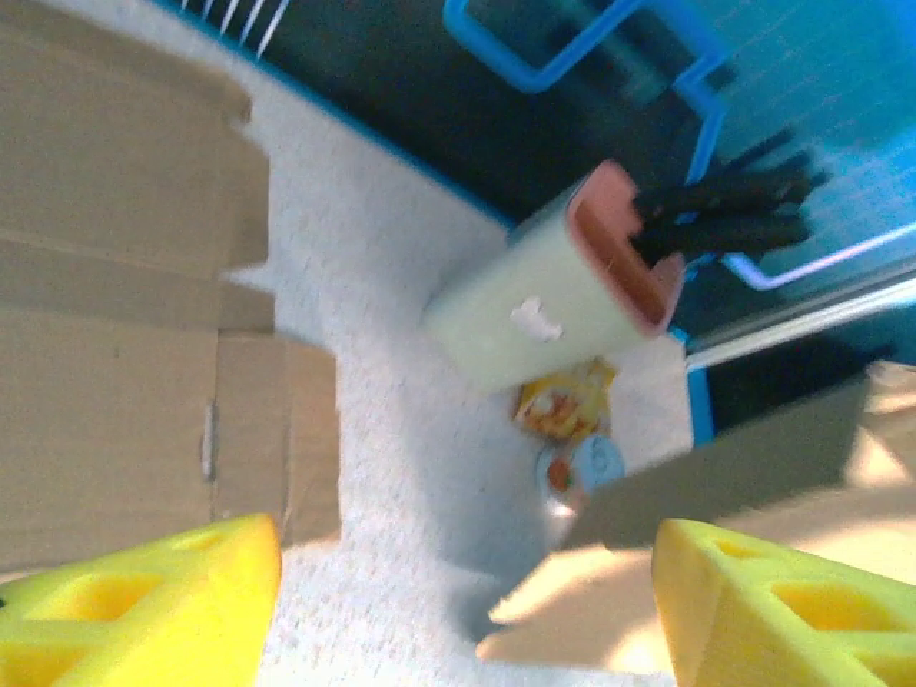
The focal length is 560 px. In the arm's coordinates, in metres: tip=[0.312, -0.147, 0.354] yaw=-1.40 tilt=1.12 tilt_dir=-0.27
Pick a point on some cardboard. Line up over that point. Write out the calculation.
Cardboard: pixel (161, 415)
Going straight down, the gripper lands at: (91, 600)
Offset right in the picture ≈ 0.010 m
Offset up in the picture ≈ 0.117 m
Picture right, in the arm's axes = (cos(yaw), sin(yaw)) = (cos(-1.40), sin(-1.40)) = (0.170, -0.985)
Picture up, in the arm's axes = (-sin(yaw), cos(yaw)) = (0.985, 0.170)
Move = offset right × picture right + offset up × picture up = 0.010 × (0.170, -0.985) + 0.117 × (0.985, 0.170) = (0.117, 0.010) m
Goal = tip + move = (0.312, -0.147) + (0.117, 0.010) = (0.429, -0.137) m
Distance to move = √(0.117² + 0.010²) = 0.117 m
Lined up already (within 0.02 m)? 0.117 ≥ 0.02, so no
